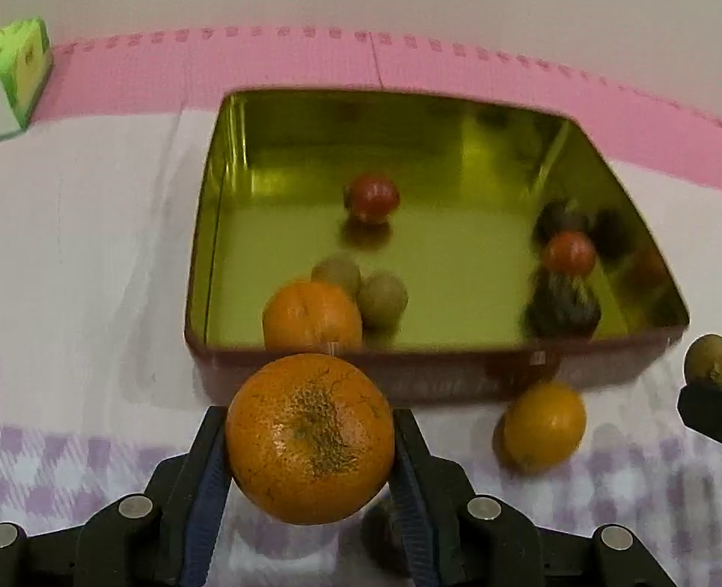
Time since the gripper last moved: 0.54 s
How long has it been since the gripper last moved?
It has been 0.54 s since the gripper last moved.
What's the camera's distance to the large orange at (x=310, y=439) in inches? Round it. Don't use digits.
four inches
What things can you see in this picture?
Fruits, a shiny metal tray, patterned cloth, black gripper fingers
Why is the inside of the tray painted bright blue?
The inside of the tray isn't blue; it's a shiny yellow-green gold.
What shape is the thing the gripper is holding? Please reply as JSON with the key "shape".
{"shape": "round"}
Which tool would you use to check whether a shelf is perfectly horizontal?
A spirit level
